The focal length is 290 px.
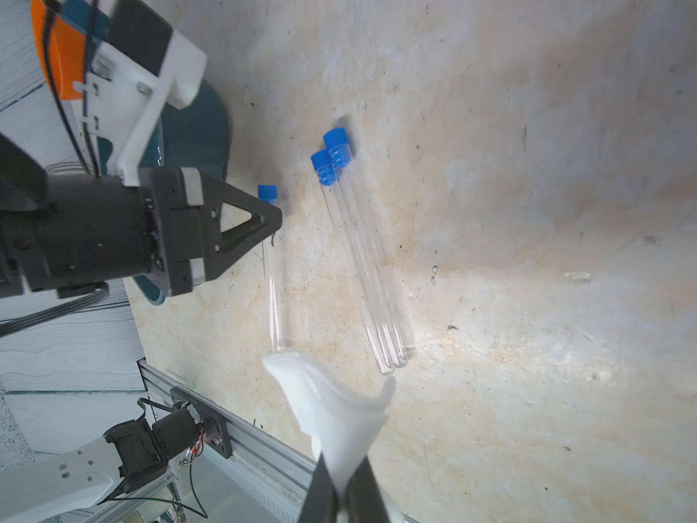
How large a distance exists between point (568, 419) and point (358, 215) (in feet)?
0.543

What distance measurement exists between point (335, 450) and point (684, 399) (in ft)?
0.516

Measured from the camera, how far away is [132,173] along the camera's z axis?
0.159 m

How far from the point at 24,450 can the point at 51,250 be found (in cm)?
72.4

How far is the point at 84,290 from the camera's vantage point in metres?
0.160

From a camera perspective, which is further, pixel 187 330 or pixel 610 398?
pixel 187 330

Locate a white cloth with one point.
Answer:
(334,407)

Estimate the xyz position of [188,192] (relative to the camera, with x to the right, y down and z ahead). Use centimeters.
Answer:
(-8.9, -3.5, 16.3)

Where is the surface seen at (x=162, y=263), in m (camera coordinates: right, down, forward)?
(-0.106, 0.001, 0.165)

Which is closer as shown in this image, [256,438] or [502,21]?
[502,21]

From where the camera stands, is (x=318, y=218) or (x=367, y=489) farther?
(x=318, y=218)

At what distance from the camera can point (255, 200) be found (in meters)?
0.211

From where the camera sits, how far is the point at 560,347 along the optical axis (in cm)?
15.0

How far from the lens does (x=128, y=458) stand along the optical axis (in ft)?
1.278

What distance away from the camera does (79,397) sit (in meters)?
0.602

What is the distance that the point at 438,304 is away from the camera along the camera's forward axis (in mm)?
188

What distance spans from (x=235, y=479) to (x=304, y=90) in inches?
20.66

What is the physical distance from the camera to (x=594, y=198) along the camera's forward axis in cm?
13.2
